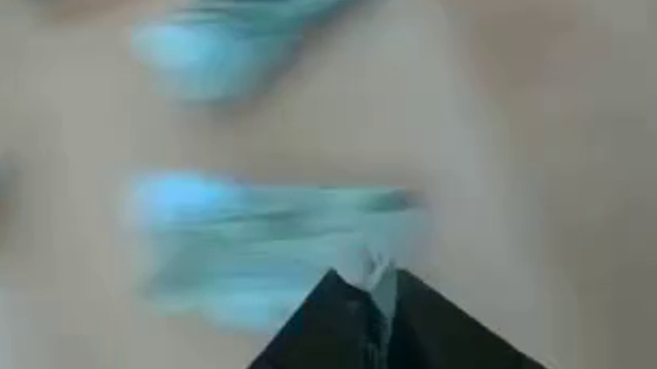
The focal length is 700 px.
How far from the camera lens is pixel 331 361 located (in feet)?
0.243

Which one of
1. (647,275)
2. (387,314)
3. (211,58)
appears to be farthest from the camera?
(211,58)

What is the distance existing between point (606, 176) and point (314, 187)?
58 millimetres

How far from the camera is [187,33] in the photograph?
155 millimetres

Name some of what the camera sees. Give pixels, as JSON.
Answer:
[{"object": "Stevia packet", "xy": [357, 262]}]

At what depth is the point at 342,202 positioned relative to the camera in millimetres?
145

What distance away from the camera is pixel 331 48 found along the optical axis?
6.03 inches

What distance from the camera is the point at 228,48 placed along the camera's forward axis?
15.1cm

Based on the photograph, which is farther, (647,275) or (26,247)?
(26,247)

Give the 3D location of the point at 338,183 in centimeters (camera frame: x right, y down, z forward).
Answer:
(0.2, 0.0, 14.9)

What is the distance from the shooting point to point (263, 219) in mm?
148

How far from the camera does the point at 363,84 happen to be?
150 mm

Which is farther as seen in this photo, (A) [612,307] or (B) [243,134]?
(B) [243,134]

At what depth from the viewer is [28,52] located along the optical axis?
176mm

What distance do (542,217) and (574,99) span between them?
0.024 meters

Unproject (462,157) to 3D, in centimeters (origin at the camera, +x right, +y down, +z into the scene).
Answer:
(2.7, -0.6, 14.3)

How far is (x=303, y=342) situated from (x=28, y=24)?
0.137 m

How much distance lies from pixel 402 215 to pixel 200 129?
5.1 cm
